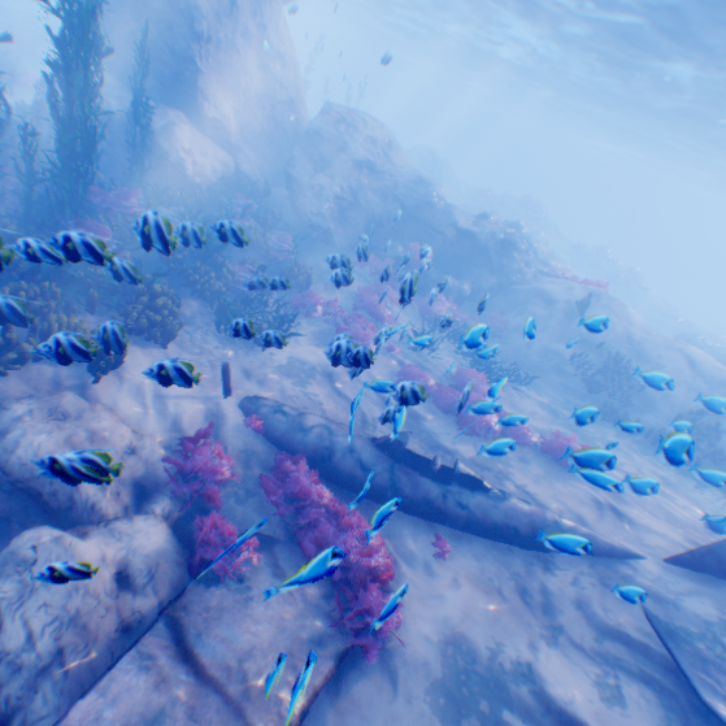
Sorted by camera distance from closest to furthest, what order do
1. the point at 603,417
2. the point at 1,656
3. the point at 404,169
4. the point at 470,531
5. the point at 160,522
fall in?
the point at 1,656, the point at 160,522, the point at 470,531, the point at 603,417, the point at 404,169

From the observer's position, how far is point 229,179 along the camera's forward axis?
17.2 m

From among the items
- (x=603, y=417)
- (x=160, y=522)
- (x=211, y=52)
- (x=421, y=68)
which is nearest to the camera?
(x=160, y=522)

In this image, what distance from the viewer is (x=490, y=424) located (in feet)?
36.9

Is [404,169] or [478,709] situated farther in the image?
[404,169]

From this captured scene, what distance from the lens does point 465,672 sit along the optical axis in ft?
19.1

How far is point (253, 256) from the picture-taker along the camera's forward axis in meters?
13.5

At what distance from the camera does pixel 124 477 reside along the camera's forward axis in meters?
6.65

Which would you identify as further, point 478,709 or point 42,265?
point 42,265

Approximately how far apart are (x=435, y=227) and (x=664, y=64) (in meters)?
14.4

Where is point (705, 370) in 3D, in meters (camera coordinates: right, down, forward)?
(12.85, 0.30, 15.82)

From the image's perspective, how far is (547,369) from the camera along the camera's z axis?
55.1 feet

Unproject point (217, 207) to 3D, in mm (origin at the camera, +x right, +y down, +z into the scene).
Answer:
(-5568, -5949, 15817)

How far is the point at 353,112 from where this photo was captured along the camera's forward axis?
20182 millimetres

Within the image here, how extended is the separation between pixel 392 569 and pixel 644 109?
1484 inches

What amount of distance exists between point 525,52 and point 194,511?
36.5 m

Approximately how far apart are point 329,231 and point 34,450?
536 inches

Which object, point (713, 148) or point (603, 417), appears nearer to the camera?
point (603, 417)

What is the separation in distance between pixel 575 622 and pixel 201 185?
1738 centimetres

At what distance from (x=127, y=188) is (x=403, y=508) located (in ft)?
36.9

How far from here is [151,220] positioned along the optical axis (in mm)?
5461

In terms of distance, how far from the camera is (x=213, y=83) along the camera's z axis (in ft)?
53.1

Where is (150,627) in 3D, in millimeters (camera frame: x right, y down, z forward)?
(-2583, 3212, 4974)
